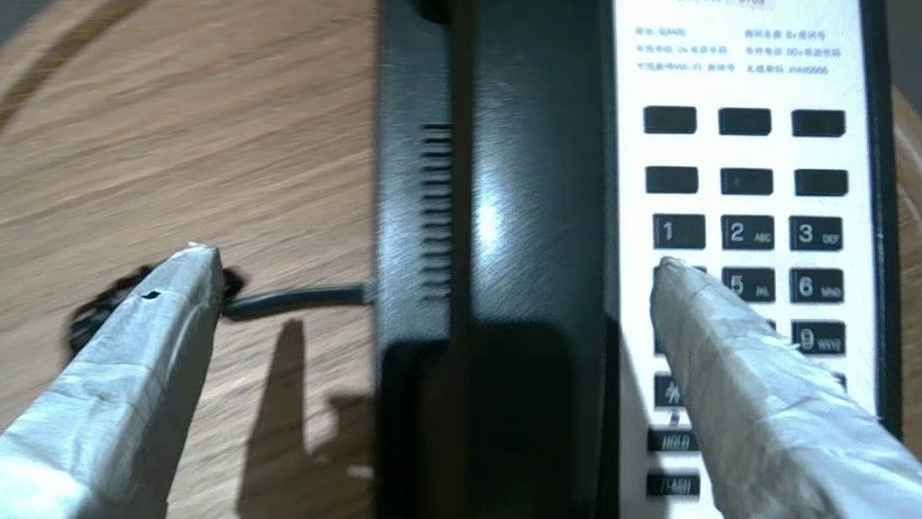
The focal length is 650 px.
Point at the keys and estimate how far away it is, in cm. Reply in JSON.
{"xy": [745, 233], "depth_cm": 18.0}
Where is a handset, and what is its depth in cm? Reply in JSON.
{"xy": [525, 264], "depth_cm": 16.3}
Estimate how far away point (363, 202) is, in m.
0.218
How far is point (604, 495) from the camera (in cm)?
17.7
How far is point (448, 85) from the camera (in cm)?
17.4
